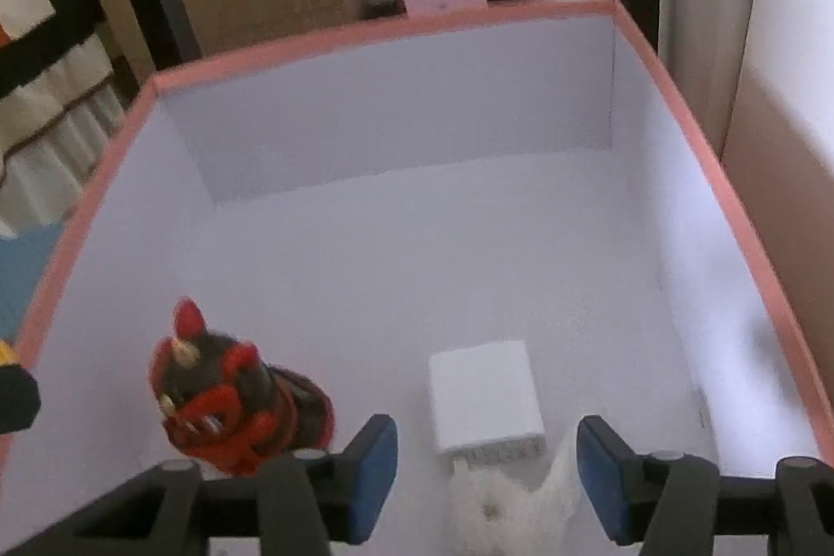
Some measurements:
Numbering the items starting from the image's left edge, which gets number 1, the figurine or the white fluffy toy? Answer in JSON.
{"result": "the figurine"}

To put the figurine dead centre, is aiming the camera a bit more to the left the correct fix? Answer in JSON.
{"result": "yes"}

